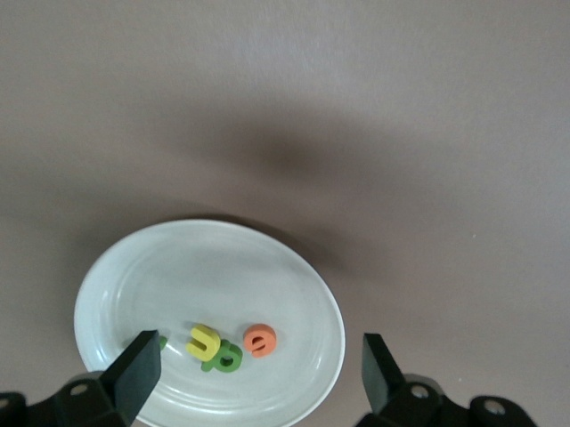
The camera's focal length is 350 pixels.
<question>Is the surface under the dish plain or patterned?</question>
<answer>Plain, with no pattern</answer>
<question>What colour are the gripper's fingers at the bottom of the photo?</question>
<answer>The gripper's fingers are black.</answer>
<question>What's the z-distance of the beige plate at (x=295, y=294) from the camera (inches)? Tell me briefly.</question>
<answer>10.3 inches.</answer>
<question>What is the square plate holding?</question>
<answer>The plate is round, not square; it holds small colourful letter-like pieces</answer>
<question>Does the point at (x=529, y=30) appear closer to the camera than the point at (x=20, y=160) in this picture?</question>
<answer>Yep.</answer>
